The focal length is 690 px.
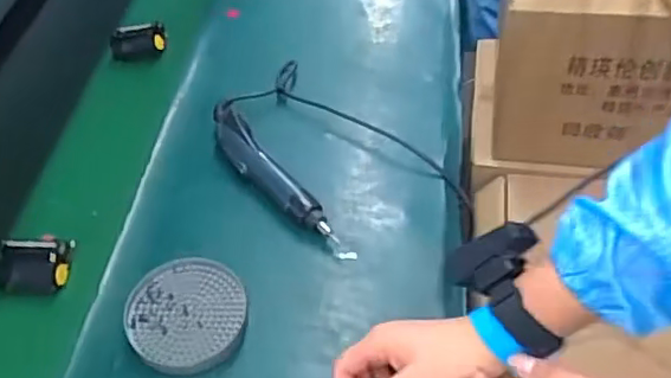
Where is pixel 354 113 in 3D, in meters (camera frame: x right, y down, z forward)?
(0.020, -0.091, 0.831)

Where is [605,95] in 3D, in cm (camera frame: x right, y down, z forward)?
(35.0, -12.3, 94.0)

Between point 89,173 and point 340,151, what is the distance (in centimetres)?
30.8

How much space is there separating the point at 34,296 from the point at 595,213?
53.2 centimetres

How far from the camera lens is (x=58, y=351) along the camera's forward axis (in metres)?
0.662

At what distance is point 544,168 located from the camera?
1041 millimetres

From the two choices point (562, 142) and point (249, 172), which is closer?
point (249, 172)

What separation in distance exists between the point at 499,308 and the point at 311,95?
41.6 centimetres

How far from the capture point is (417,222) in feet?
2.401

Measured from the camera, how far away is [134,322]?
0.643 metres

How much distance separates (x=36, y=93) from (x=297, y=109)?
437 mm

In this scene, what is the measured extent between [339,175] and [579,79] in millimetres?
366

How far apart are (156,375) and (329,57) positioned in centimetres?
48.6

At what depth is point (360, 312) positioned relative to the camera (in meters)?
0.661

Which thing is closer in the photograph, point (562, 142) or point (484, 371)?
point (484, 371)

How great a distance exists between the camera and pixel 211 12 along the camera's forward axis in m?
1.004

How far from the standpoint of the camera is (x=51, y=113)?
3.322 feet

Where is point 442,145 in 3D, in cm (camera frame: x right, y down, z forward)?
(11.9, -5.0, 80.3)

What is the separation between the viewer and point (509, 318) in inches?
20.85

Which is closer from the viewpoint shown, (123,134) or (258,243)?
(258,243)

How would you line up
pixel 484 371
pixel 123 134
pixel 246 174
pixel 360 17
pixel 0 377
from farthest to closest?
1. pixel 360 17
2. pixel 123 134
3. pixel 246 174
4. pixel 0 377
5. pixel 484 371

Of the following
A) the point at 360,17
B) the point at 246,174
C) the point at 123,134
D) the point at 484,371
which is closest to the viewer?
the point at 484,371

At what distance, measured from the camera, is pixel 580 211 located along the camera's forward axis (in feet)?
1.669
